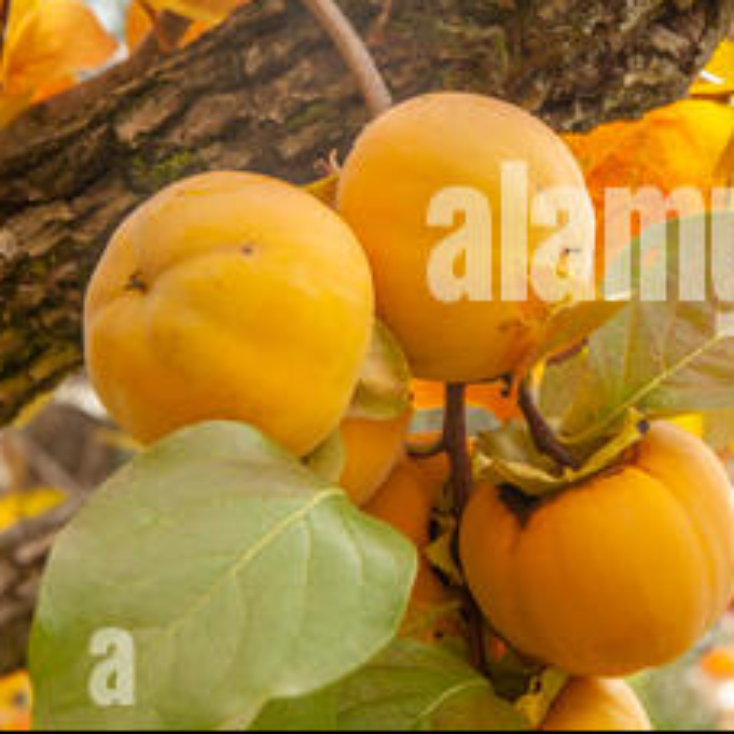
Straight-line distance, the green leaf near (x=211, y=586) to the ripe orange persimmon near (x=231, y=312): 6.0 centimetres.
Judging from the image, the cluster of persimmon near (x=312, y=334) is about 16.5 centimetres long.
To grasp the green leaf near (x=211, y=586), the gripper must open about 8.2 centimetres.
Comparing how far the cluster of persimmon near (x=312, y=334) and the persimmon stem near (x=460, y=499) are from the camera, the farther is the persimmon stem.
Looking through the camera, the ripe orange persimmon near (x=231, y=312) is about 38.7 centimetres away.
